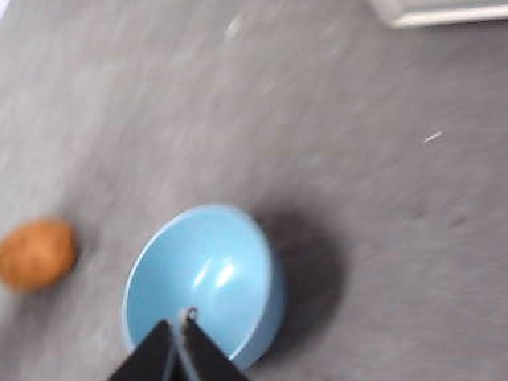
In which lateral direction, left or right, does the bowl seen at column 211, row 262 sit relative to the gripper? Right.
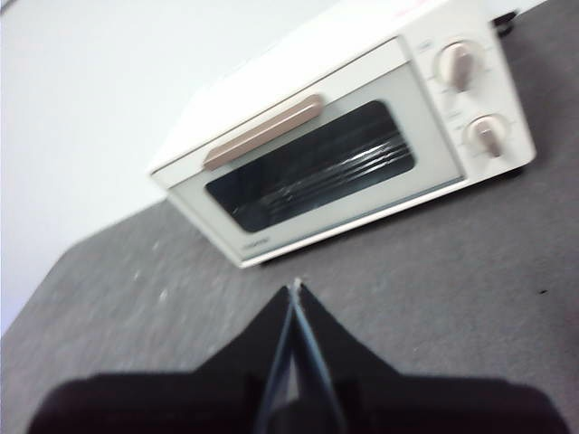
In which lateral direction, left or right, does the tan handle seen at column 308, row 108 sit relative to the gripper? Right.
